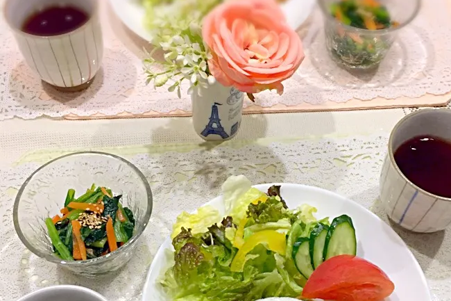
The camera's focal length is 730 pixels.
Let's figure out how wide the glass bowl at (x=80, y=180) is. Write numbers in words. one hundred four millimetres
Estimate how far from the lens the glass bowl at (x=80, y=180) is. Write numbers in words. five hundred sixty-seven millimetres
